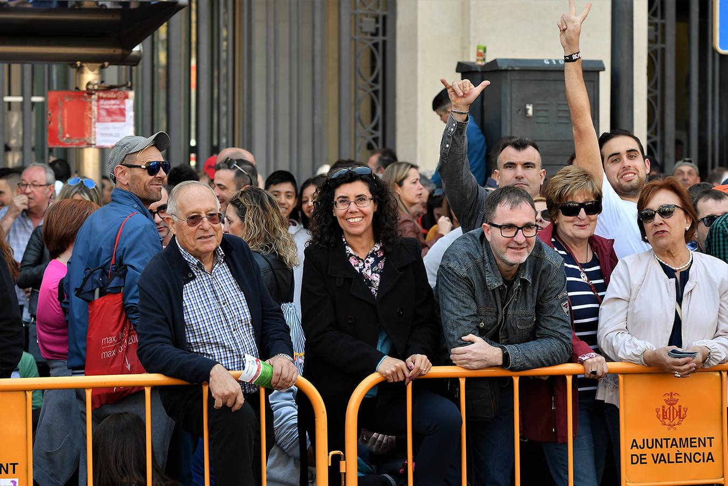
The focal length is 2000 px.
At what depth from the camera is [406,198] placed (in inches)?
648

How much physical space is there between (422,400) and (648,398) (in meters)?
1.18

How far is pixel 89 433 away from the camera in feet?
30.7

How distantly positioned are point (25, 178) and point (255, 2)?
24.5ft

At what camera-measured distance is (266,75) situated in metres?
22.3

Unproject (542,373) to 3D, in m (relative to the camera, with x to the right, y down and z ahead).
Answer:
(0.88, 0.65, 9.91)

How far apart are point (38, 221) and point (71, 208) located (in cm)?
462

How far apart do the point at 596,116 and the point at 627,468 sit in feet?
24.4

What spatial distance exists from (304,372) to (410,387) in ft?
2.77

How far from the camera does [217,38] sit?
23.5m

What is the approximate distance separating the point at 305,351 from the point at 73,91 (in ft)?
22.7

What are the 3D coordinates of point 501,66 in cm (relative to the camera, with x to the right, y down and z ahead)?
(111, -143, 1617)

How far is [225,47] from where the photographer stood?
23422mm

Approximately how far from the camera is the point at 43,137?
23.3 metres

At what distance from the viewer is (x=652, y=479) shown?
10125 millimetres

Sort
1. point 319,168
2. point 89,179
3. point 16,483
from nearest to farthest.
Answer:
1. point 16,483
2. point 89,179
3. point 319,168

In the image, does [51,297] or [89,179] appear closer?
[51,297]

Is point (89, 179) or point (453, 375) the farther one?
point (89, 179)

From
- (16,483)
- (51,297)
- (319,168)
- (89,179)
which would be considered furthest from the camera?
(319,168)

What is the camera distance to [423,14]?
22062 mm

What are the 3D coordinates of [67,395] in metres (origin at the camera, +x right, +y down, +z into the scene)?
(-1.64, 0.84, 11.04)

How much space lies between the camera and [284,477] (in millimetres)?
10687

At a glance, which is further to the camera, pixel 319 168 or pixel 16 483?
pixel 319 168
